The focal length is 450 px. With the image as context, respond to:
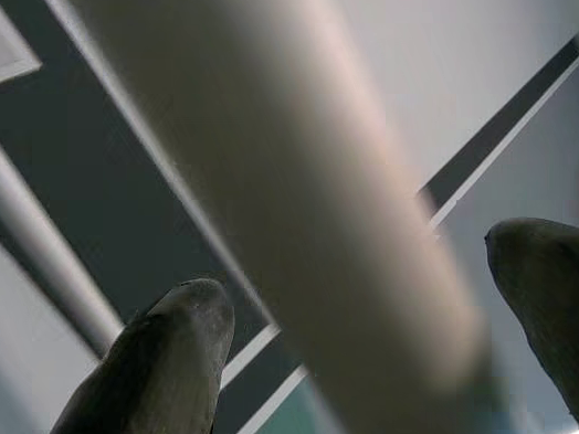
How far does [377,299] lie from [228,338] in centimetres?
3.6

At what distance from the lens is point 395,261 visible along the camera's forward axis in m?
0.078

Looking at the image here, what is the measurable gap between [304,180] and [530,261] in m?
0.045

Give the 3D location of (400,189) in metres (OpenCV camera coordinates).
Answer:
(0.020, -0.005, 0.079)

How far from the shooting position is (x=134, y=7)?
0.228 feet

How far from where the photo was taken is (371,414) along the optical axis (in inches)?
3.31

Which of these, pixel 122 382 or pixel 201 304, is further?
pixel 201 304

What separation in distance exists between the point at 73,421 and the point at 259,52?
0.189 feet

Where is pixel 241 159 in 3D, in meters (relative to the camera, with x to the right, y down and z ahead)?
(-0.008, -0.009, 0.073)

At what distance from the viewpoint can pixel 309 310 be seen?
0.262 feet

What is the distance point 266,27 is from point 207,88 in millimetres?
13

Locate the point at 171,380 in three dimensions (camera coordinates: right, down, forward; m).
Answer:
(-0.018, 0.025, 0.071)

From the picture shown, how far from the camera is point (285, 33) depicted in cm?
7.0

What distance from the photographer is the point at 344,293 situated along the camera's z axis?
0.078 m

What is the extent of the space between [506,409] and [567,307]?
0.085ft

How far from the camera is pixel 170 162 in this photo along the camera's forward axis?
7.6 centimetres

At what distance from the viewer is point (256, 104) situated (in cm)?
7.0

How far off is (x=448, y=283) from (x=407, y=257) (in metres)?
0.010

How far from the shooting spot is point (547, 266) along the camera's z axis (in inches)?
3.03
